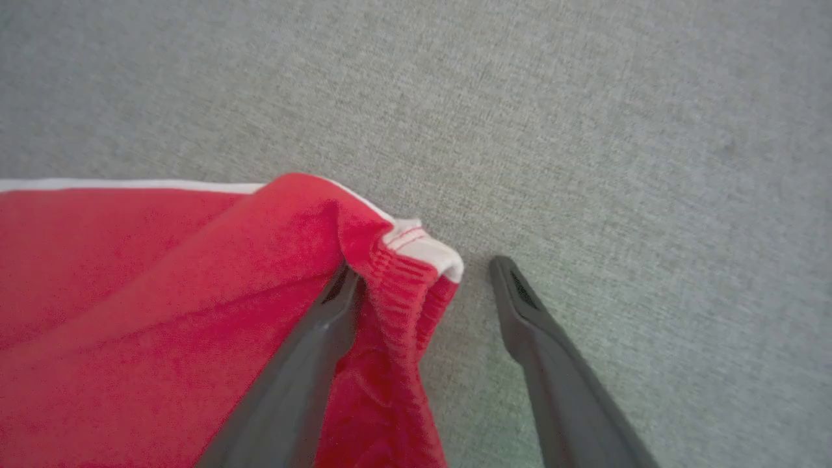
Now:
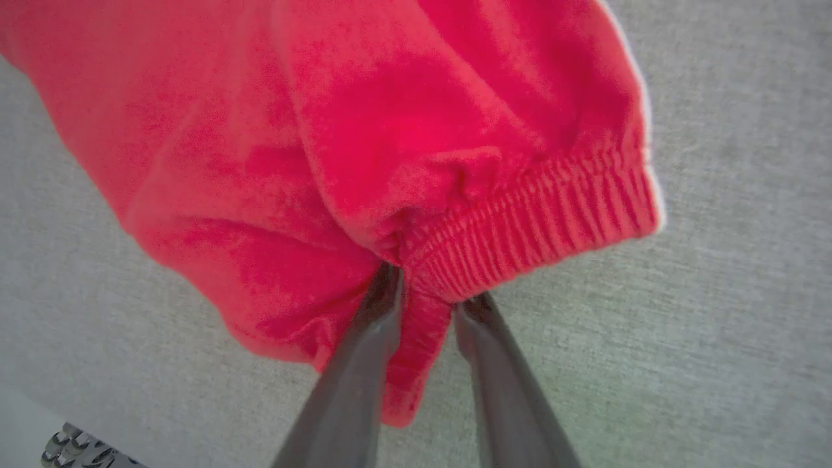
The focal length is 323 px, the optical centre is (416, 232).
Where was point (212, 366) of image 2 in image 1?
out of view
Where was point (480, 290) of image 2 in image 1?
moved
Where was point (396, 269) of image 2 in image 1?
moved
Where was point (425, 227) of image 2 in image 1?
moved
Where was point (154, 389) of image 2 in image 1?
out of view
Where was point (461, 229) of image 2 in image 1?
moved
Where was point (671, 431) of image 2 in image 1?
out of view
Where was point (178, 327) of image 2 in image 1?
out of view
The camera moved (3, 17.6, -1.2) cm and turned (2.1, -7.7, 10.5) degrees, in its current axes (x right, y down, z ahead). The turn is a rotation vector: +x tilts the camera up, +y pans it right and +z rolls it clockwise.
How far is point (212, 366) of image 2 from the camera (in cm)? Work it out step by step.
In image 1: out of view, so can't triangulate
Depth by eye ≈ 12.1 cm
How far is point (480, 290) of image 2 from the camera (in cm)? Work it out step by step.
In image 1: it moved, so can't triangulate
Depth by eye ≈ 8.5 cm
